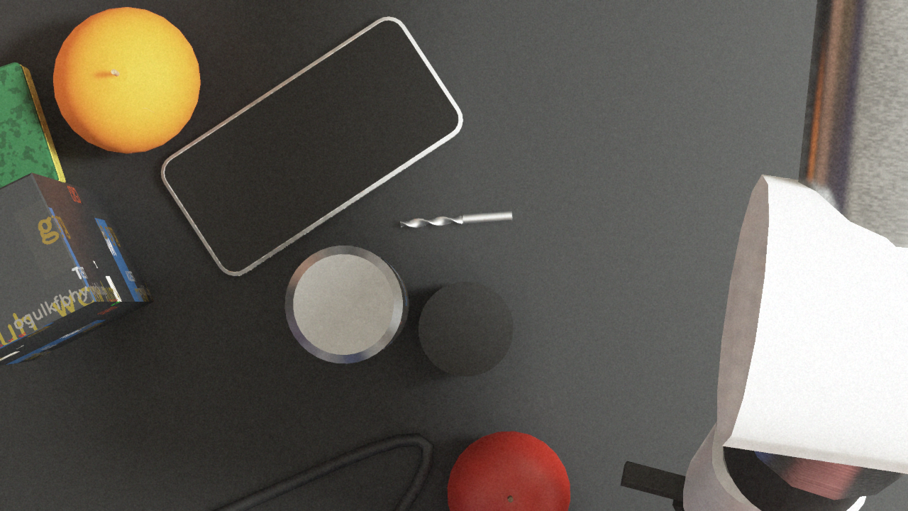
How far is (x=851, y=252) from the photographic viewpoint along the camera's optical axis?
30.91 inches

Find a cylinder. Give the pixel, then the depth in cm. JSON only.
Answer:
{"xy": [465, 328], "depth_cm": 110.0}

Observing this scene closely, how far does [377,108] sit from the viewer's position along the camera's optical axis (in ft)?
3.73

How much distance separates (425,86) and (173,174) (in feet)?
0.44

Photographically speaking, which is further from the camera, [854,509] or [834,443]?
[854,509]

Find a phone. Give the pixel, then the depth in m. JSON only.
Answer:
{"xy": [311, 146], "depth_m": 1.136}

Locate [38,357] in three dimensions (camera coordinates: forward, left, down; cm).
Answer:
(113.7, 20.9, 5.1)

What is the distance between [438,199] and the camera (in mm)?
1144

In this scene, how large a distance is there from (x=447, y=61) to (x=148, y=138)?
159mm

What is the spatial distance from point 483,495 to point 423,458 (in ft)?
0.19

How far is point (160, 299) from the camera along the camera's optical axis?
1.14m

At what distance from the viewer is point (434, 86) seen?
3.729 ft

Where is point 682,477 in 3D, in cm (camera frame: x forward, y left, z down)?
(98.1, -9.9, 9.6)

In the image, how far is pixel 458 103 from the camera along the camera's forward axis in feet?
3.76

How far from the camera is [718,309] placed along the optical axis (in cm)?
114.2

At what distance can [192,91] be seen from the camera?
43.39 inches

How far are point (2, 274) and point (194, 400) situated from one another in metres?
0.21

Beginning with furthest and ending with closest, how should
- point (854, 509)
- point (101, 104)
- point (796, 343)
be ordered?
point (101, 104), point (854, 509), point (796, 343)

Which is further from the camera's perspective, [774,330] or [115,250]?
[115,250]
